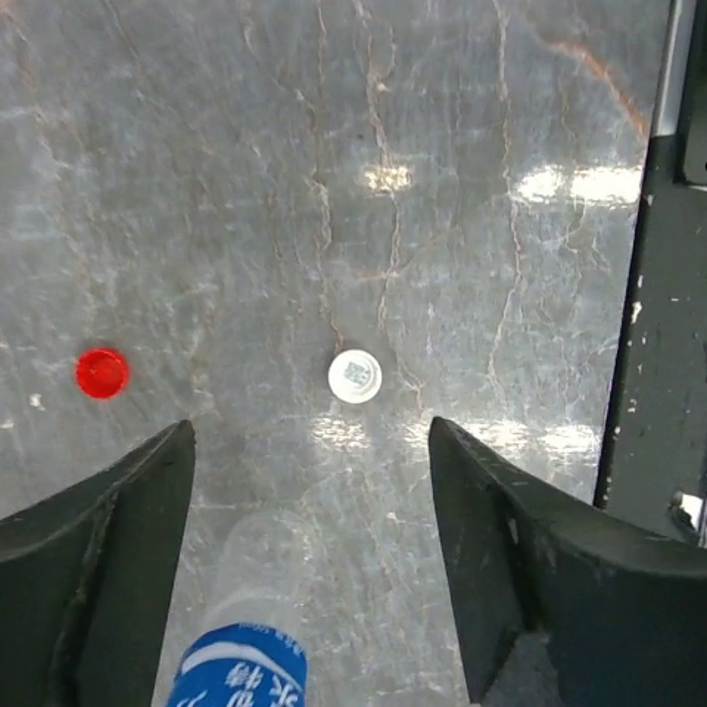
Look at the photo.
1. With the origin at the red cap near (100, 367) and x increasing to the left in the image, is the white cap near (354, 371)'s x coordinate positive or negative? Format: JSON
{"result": "negative"}
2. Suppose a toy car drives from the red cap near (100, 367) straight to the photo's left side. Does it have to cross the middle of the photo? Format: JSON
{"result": "no"}
